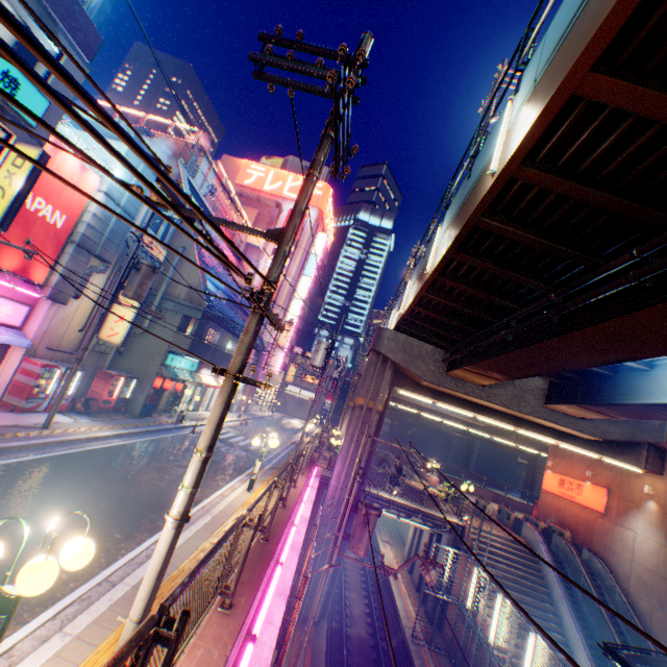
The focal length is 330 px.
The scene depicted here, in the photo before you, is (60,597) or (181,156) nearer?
(60,597)

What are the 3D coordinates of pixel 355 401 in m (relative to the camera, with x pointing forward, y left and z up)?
(18.91, -1.27, -3.87)

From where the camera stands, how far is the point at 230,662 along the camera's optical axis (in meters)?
4.39

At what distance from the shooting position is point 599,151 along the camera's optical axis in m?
5.54

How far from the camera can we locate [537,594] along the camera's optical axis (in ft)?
57.2

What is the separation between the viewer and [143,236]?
44.3 feet

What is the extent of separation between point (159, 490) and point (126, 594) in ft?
18.5

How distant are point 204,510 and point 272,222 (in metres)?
41.1

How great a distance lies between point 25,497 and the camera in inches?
316

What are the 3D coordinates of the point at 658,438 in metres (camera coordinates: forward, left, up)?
(17.50, -17.04, -5.50)

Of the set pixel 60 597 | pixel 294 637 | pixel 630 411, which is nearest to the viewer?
pixel 60 597

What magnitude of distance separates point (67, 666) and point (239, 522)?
106 inches

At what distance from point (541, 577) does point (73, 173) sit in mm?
29807

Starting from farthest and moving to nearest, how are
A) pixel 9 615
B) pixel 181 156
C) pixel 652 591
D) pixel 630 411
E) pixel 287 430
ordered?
pixel 287 430, pixel 181 156, pixel 652 591, pixel 630 411, pixel 9 615

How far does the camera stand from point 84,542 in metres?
3.33

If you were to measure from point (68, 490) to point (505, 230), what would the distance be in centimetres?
1310

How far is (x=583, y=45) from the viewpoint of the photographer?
423 centimetres

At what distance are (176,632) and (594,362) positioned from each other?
11627mm

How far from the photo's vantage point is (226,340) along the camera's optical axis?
2925 cm

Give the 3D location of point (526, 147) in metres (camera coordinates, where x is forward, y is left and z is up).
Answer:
(5.69, -3.30, 3.17)

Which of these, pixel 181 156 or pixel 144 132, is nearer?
pixel 144 132

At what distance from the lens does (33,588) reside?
278 cm
